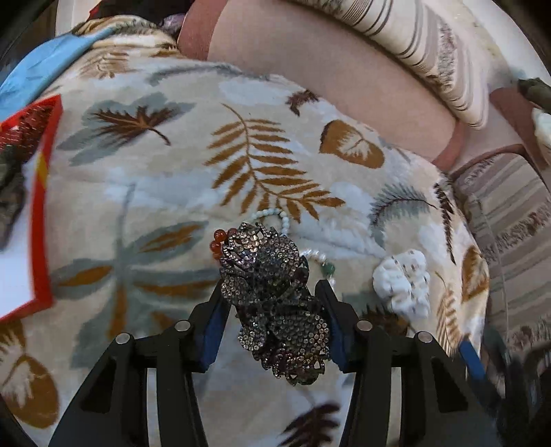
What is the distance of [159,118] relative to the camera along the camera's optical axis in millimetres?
192

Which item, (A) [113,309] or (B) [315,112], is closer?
(A) [113,309]

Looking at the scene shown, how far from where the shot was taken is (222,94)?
25.2cm

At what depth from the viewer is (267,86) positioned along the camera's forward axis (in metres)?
0.31

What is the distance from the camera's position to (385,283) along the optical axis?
0.18m

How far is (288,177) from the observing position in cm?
22.2

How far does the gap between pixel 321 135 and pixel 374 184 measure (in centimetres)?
10.6

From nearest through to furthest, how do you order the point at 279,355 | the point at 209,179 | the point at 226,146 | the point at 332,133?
the point at 279,355 < the point at 209,179 < the point at 226,146 < the point at 332,133

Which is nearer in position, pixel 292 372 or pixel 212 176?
pixel 292 372

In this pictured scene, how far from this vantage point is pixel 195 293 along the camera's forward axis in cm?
14.4

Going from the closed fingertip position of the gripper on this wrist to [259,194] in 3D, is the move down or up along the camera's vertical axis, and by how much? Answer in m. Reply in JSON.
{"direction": "up", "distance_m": 0.069}

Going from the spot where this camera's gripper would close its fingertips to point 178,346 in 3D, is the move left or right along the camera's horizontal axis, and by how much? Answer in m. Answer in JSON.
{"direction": "left", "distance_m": 0.036}

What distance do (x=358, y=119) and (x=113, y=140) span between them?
463 mm

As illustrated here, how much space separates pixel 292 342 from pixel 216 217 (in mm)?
124

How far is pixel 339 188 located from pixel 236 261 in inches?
7.29

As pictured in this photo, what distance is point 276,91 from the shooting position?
0.31m

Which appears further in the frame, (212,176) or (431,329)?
(431,329)

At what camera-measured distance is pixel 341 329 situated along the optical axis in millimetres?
77

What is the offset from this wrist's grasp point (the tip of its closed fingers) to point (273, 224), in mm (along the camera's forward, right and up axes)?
(61, 0, 40)

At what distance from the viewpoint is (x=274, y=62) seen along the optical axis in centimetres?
33.0

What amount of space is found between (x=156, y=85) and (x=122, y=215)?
215mm

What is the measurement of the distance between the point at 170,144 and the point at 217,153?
5.1 cm

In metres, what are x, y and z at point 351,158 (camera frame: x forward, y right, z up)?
(0.288, 0.116, 0.107)

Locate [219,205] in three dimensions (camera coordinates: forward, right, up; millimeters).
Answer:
(180, -48, 21)

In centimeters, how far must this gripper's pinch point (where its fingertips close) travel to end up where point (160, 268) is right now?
8.4

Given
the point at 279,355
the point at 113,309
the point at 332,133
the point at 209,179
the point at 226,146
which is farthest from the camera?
the point at 332,133

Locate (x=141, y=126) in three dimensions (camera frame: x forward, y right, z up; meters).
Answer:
(0.178, -0.146, 0.114)
